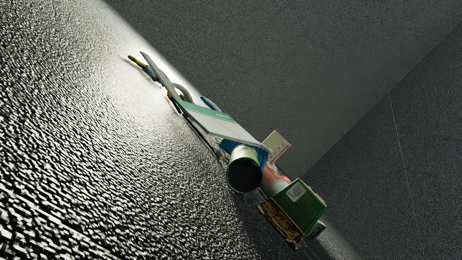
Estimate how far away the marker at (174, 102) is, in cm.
88.5
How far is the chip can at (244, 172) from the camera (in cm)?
72.7
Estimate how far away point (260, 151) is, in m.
0.93
